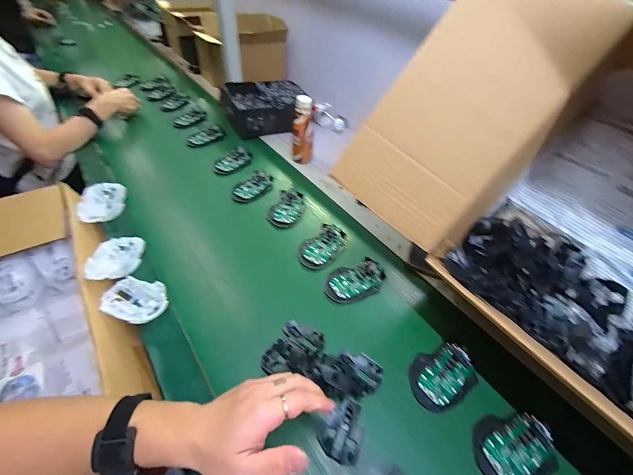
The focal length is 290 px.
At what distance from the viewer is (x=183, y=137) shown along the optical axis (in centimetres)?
85.6

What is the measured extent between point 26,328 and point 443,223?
660 mm

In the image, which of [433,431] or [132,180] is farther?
[132,180]

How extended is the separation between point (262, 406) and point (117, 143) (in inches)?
34.68

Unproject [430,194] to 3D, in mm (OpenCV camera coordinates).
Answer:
(159, -60, 407)

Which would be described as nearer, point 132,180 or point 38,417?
point 38,417

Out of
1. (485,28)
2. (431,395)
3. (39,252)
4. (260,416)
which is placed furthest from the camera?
(39,252)

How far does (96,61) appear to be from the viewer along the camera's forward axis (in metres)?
1.39

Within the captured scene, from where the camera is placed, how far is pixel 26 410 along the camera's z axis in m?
0.28

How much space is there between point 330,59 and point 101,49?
47.47 inches

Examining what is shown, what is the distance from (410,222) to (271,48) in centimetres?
85.1

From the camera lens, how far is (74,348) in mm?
452

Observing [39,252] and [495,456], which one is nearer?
[495,456]

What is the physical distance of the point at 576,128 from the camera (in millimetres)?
438

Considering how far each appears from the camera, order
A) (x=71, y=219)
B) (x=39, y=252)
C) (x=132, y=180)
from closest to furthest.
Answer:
(x=39, y=252)
(x=71, y=219)
(x=132, y=180)

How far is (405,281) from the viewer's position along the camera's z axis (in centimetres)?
69.6

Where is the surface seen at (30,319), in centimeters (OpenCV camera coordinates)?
(-46.5, 13.3, 47.4)

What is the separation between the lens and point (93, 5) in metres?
1.82

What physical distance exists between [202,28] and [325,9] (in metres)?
0.44

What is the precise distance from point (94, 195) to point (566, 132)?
2.823 ft

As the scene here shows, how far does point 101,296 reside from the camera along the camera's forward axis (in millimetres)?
457

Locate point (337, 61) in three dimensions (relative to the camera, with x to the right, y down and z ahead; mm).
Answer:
(76, -637, 1055)

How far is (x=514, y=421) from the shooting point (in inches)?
15.32
